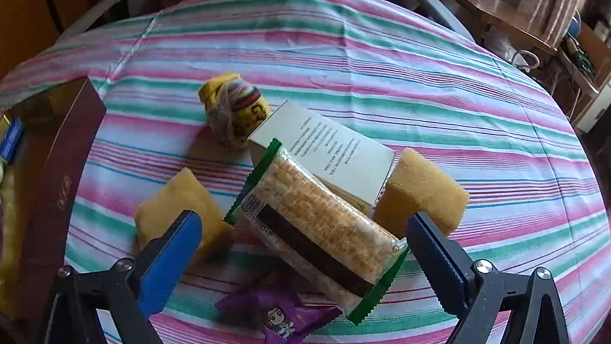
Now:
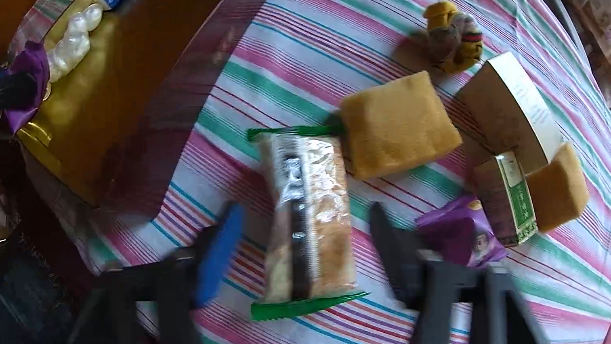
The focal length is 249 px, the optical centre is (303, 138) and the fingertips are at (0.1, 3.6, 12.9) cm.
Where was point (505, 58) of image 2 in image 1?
[282, 110]
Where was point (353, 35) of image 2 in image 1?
[155, 147]
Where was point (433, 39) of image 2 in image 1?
[213, 121]
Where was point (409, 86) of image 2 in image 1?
[172, 189]
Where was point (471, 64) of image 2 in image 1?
[257, 128]
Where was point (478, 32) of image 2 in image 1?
[250, 92]
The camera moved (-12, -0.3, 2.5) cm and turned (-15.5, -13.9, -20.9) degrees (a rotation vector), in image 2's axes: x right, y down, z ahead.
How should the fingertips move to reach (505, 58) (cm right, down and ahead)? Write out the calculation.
Match in image 1: (282, 110)
Lens distortion: too large to triangulate
Estimated depth ≈ 14.9 cm
Right of the camera ≈ 17.0 cm
Down from the camera ≈ -6.8 cm
Offset = (right, down, depth) - fingertips = (17.0, -6.8, 14.9) - (0.1, 3.6, 12.9) = (16.9, -10.4, 2.0) cm
Is that point where the fingertips would close? no
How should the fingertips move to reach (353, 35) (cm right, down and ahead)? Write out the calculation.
Match in image 1: (155, 147)
Lens distortion: too large to triangulate
Estimated depth ≈ 20.6 cm
Right of the camera ≈ 4.4 cm
Down from the camera ≈ -9.2 cm
Offset = (right, down, depth) - fingertips = (4.4, -9.2, 20.6) - (0.1, 3.6, 12.9) = (4.3, -12.8, 7.7) cm
Is that point where the fingertips would close? no
